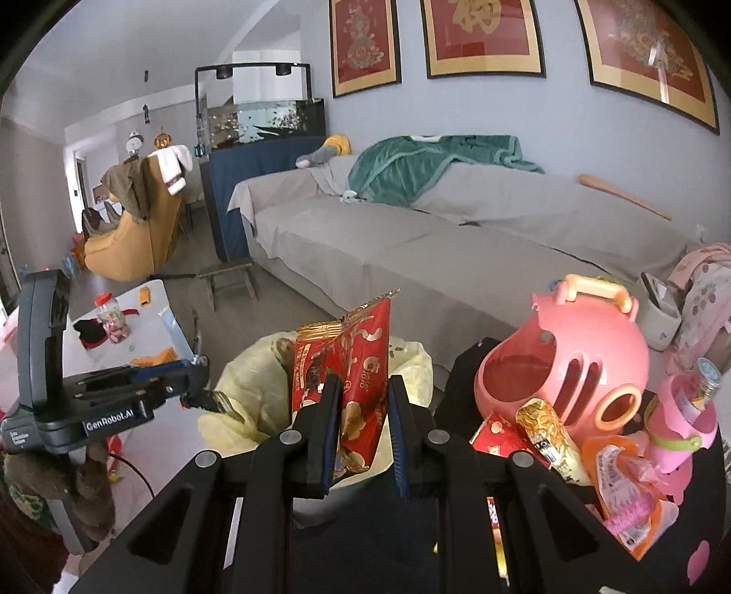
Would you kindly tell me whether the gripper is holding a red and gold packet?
Yes, it is
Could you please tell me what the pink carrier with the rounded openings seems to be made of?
Plastic
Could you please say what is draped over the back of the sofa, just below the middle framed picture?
A green blanket or towel
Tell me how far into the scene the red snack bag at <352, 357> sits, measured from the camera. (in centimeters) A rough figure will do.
Approx. 12 cm
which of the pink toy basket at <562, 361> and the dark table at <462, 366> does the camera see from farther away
The dark table
